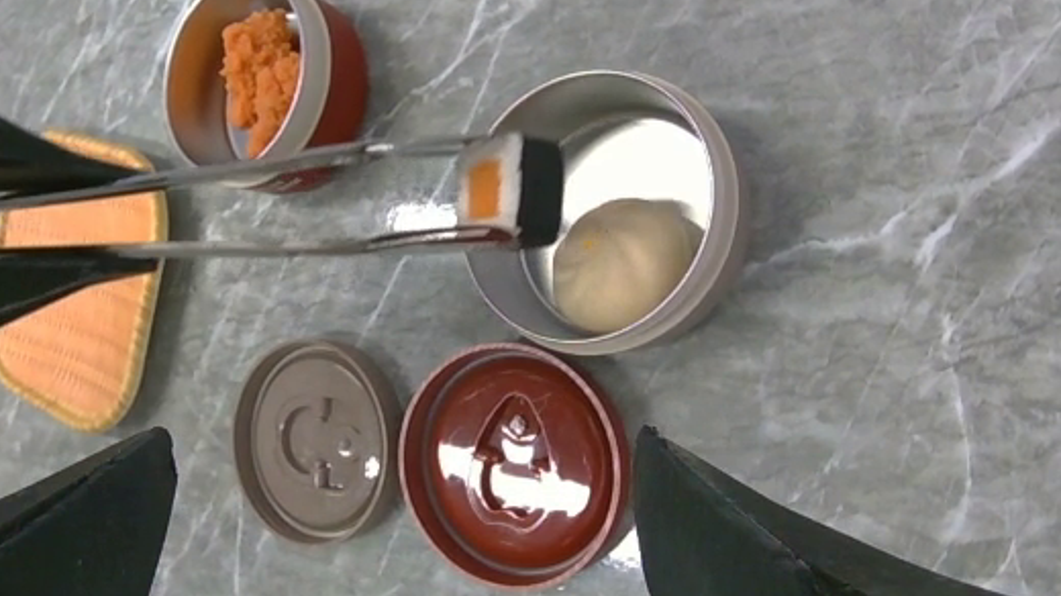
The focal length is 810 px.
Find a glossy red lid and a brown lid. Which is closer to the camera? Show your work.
Glossy red lid: at (515, 448), depth ≈ 39.0 cm
Brown lid: at (319, 407), depth ≈ 45.6 cm
Depths: 39.0 < 45.6
Closer to the camera: glossy red lid
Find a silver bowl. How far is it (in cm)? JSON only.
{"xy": [637, 139], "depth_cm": 35.4}
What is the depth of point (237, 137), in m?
0.49
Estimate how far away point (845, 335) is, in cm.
31.6
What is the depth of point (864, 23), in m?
0.31
